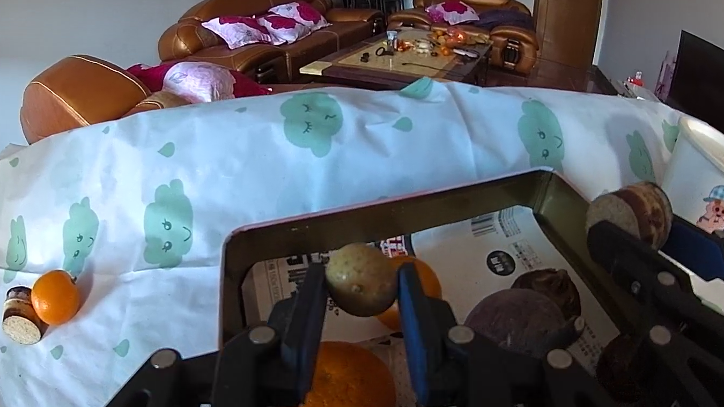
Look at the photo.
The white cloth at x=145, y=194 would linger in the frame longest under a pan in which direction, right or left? Left
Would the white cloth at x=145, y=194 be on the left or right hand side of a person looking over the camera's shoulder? Left
